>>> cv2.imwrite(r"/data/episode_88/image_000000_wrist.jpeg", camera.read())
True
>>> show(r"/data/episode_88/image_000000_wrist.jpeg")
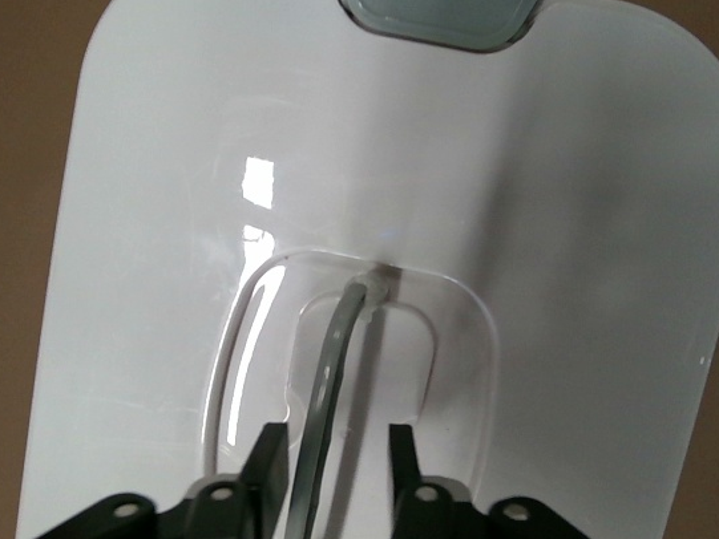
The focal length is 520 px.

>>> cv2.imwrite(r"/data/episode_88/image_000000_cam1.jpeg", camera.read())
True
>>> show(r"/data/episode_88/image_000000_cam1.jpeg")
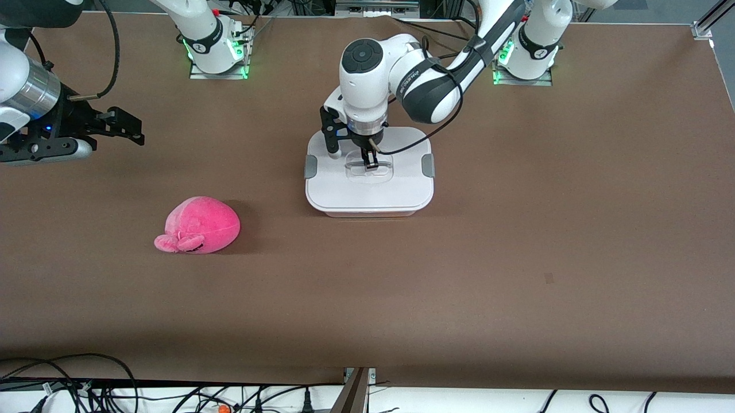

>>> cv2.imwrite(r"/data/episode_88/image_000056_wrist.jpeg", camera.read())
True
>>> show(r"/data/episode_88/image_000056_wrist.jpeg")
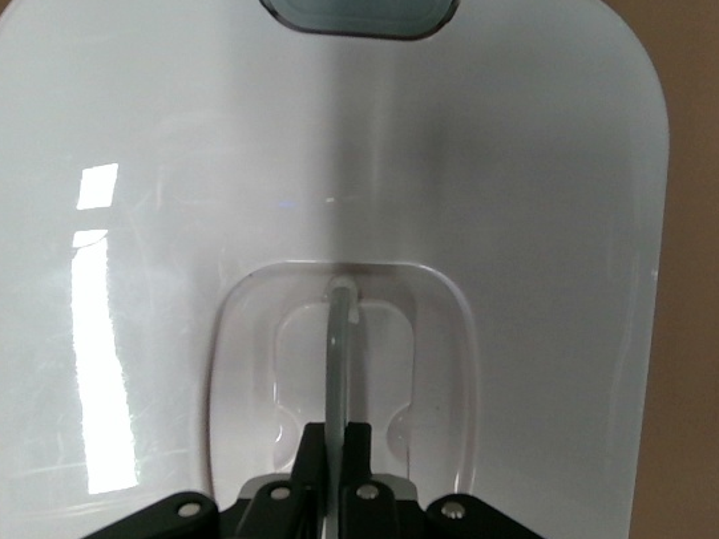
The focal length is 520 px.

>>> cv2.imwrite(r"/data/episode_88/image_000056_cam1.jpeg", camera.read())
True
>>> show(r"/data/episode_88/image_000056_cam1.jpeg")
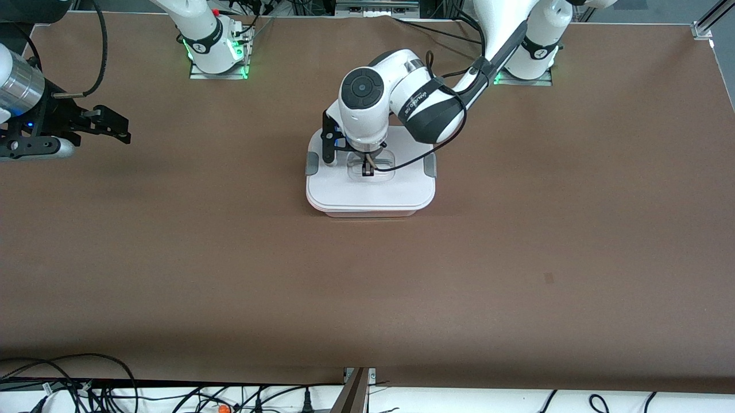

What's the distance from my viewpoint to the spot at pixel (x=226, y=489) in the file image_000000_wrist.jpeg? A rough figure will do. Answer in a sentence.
The range from the camera to the spot at pixel (x=226, y=489) in the file image_000000_wrist.jpeg is 5 in.
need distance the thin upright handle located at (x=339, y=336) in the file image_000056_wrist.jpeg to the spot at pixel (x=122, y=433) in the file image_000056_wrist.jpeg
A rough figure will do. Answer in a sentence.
The actual distance between the thin upright handle located at (x=339, y=336) in the file image_000056_wrist.jpeg and the spot at pixel (x=122, y=433) in the file image_000056_wrist.jpeg is close to 4 in.
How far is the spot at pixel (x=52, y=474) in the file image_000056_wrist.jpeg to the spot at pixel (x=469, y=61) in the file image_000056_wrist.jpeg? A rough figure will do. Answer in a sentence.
From the spot at pixel (x=52, y=474) in the file image_000056_wrist.jpeg to the spot at pixel (x=469, y=61) in the file image_000056_wrist.jpeg it is 8 in.
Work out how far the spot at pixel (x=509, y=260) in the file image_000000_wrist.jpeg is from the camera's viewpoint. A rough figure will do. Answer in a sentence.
The camera is separated from the spot at pixel (x=509, y=260) in the file image_000000_wrist.jpeg by 7 in.
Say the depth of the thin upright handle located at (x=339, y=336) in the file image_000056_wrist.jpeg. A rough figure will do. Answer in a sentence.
The distance between the lens and the thin upright handle located at (x=339, y=336) in the file image_000056_wrist.jpeg is 7 in.
